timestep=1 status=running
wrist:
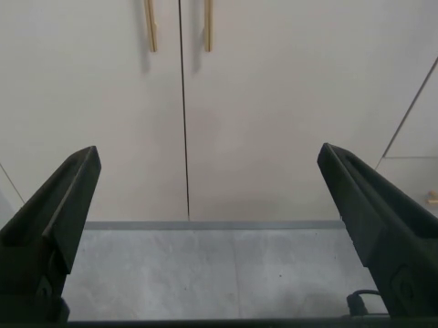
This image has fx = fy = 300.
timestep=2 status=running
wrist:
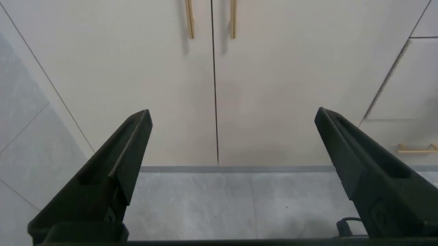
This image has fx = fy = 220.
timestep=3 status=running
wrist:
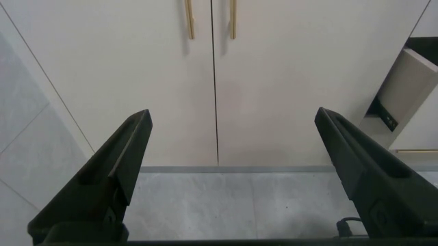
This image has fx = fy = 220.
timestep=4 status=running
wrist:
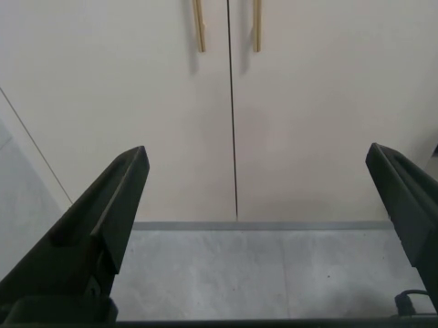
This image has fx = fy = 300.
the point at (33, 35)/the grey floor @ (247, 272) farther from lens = The grey floor @ (247, 272).
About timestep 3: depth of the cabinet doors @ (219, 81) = 533 millimeters.
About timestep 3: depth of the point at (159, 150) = 722 millimeters.
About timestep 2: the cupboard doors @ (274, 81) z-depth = 531 millimeters.
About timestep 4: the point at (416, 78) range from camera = 465 millimeters.
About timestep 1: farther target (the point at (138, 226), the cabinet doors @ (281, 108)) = The point at (138, 226).
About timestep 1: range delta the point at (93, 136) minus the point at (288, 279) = -234 millimeters.
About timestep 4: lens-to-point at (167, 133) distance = 585 millimeters.
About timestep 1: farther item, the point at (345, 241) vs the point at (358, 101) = The point at (345, 241).
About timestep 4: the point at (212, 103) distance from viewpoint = 529 millimeters.
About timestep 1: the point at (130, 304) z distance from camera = 722 millimeters.
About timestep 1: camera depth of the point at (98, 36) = 435 millimeters.
